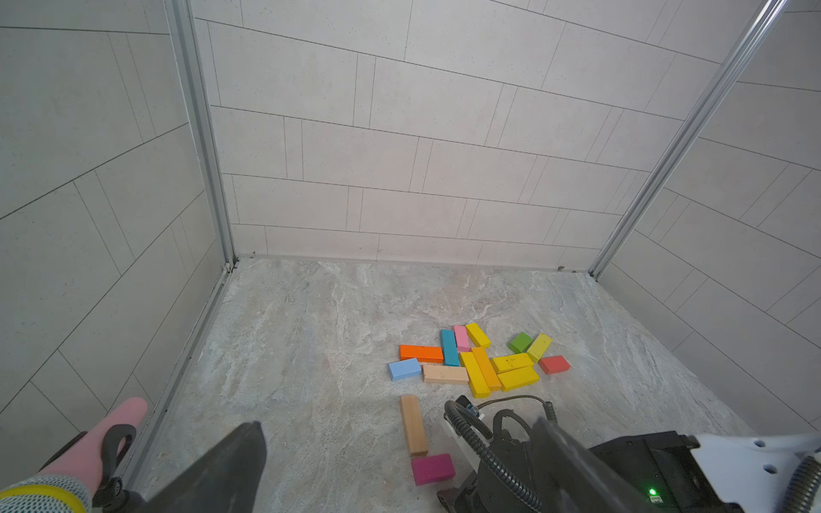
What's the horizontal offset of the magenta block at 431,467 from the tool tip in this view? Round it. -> For the magenta block at 431,467: 0.05 m right.
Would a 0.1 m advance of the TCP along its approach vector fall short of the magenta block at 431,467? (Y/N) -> Y.
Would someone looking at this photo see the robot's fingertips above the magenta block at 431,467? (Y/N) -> Y.
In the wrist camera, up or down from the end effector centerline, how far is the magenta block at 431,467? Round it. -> About 0.34 m down.
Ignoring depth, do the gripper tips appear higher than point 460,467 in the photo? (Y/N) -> Y.
